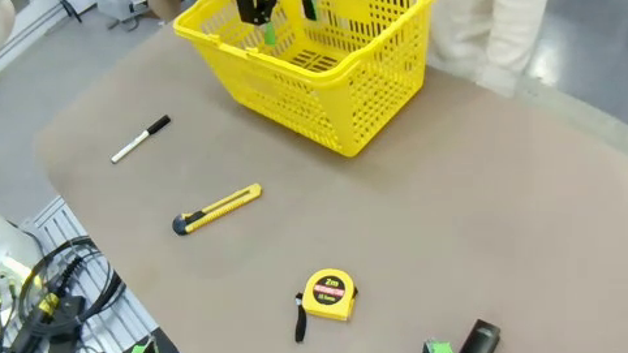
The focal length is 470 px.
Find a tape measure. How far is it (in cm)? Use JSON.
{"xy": [330, 292], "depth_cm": 54.7}
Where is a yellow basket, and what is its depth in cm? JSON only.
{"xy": [335, 74], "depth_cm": 51.4}
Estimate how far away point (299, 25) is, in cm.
84.6
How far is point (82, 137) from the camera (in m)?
0.939
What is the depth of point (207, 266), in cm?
64.8
